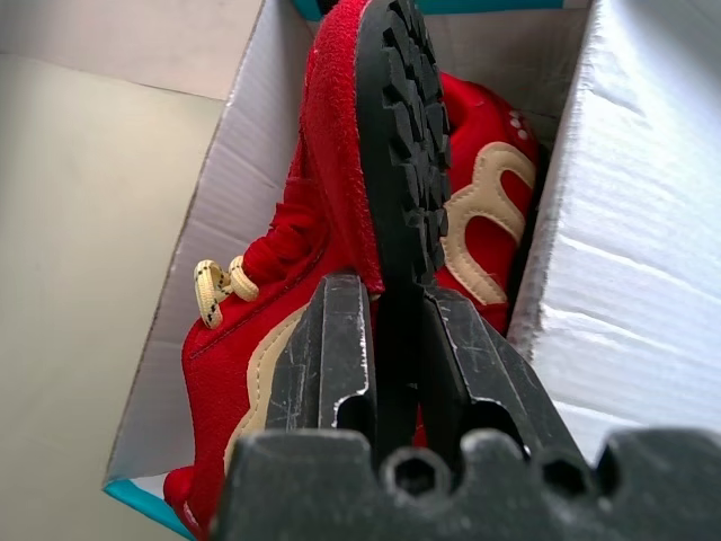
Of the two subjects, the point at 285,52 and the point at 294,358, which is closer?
the point at 294,358

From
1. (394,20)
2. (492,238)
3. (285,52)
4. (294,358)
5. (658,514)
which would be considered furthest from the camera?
(285,52)

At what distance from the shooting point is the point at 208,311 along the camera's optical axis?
0.133 m

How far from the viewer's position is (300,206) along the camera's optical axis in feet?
0.430

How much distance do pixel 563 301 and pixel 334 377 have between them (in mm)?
76

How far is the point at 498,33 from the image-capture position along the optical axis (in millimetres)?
185

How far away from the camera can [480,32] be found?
188mm

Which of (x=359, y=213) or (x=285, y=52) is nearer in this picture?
(x=359, y=213)

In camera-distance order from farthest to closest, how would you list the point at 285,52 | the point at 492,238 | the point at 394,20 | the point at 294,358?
the point at 285,52 → the point at 492,238 → the point at 394,20 → the point at 294,358

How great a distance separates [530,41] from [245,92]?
13.4 centimetres

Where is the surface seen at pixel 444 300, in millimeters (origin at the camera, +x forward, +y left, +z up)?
(84, -17, -6)

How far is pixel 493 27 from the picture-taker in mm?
186

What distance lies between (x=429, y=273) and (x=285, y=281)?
0.051 m

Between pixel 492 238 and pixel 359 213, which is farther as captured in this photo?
pixel 492 238

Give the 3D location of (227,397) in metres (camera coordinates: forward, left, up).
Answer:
(0.119, 0.034, -0.034)

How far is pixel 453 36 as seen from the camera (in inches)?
7.65

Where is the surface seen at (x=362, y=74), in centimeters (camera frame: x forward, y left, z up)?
(9.1, -0.1, 4.0)

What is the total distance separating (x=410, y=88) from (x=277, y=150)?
15.9 centimetres

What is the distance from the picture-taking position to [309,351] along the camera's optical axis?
0.068 metres

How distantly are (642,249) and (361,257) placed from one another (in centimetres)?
8.7

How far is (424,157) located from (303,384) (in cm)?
6.4

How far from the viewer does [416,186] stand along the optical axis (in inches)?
3.74

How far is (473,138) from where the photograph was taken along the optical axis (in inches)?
5.97
